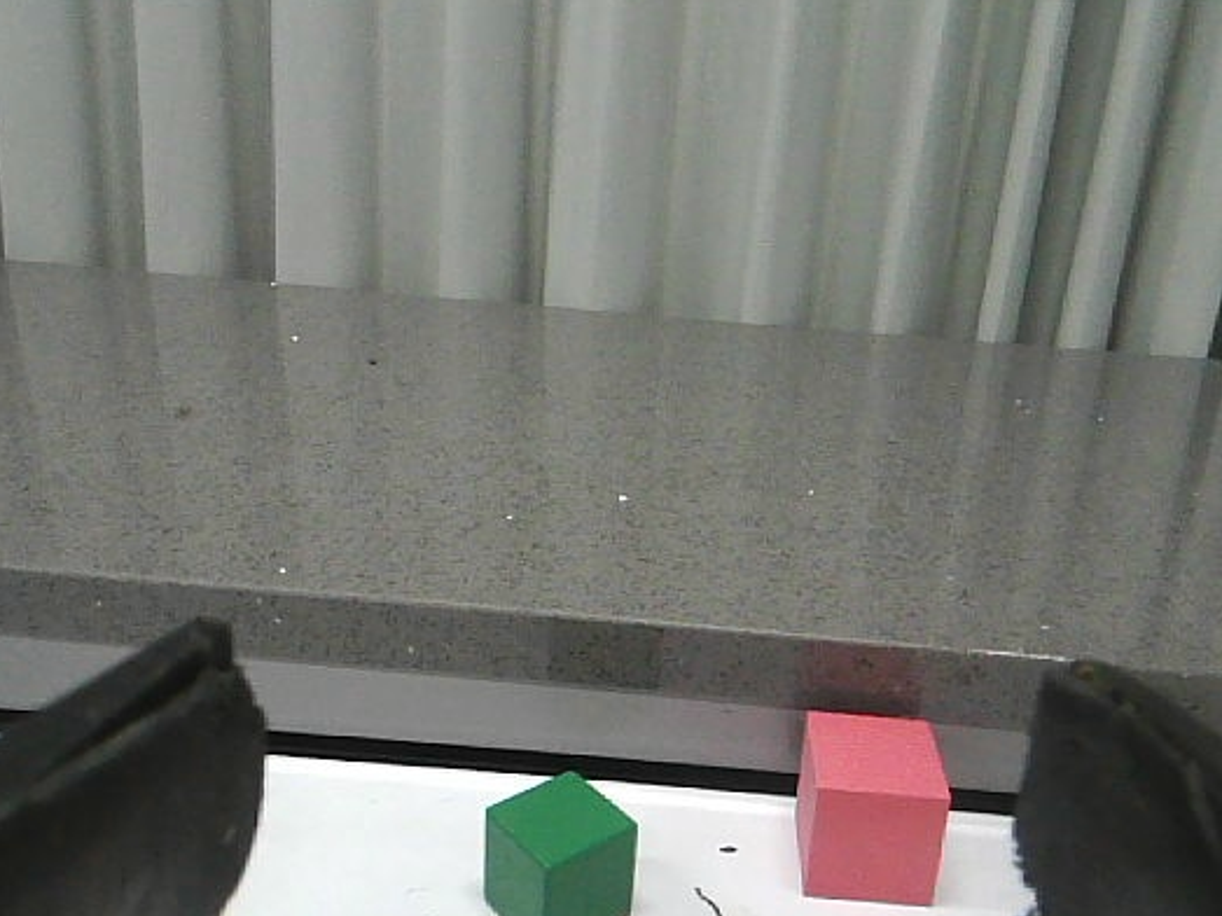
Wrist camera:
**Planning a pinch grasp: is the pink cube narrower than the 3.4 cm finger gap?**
no

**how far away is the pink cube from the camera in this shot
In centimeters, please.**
50.7

